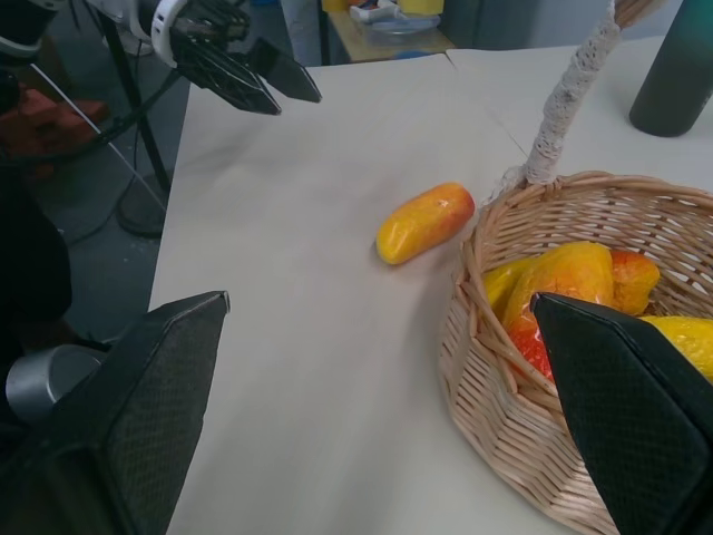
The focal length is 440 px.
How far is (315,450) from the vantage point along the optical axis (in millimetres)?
274

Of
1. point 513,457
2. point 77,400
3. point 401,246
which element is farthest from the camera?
point 401,246

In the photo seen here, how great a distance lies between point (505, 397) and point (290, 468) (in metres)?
0.140

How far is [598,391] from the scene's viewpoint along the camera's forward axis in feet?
0.249

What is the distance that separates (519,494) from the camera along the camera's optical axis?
249 mm

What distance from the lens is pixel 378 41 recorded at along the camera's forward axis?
1.134 meters

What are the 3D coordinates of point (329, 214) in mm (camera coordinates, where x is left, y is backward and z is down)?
(21, -421, -50)

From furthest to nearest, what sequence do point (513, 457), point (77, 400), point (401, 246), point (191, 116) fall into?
point (191, 116), point (401, 246), point (513, 457), point (77, 400)

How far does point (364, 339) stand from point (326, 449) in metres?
0.085

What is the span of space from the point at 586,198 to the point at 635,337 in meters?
0.252

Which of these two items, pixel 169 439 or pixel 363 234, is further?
pixel 363 234

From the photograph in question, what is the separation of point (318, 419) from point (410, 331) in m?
0.094

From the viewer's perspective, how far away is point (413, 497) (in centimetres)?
25.4

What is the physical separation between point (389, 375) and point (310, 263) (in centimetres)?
12.5

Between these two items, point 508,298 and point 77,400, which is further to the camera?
point 508,298

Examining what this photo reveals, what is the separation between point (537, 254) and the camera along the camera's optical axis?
1.023ft

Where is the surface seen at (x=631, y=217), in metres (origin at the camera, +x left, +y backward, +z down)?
(-0.191, -0.296, -0.033)

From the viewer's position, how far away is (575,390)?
8.4 cm

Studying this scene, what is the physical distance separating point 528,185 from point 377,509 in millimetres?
215

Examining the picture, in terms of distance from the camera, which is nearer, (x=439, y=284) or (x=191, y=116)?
(x=439, y=284)

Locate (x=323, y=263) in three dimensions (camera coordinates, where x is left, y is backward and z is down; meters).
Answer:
(0.023, -0.381, -0.003)

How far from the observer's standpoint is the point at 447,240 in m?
0.379

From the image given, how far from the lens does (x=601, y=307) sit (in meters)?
0.086
